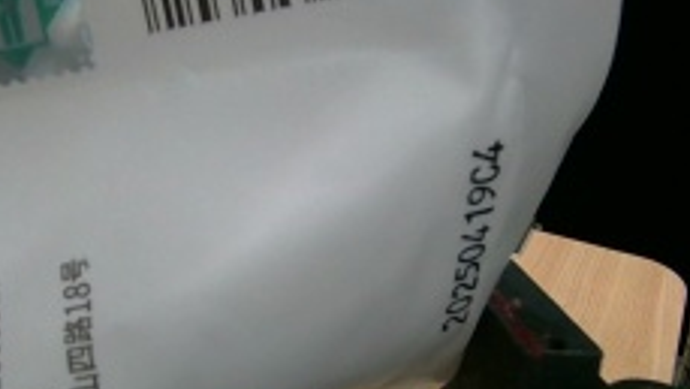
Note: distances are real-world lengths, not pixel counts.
- Find the distance between the point at (664, 324) and the point at (453, 94).
- About 306 mm.
- Which one's nearer, the point at (628, 300) or the point at (546, 363)?
- The point at (546, 363) is in front.
- Which one is more distant from the lens: the point at (664, 324) or the point at (453, 94)?
- The point at (664, 324) is deeper.
- What's the camera's distance to the point at (622, 345)?
- It's 309 mm away.
- What's the z-distance of the point at (549, 257) from the camera?
- Estimated at 376 mm.
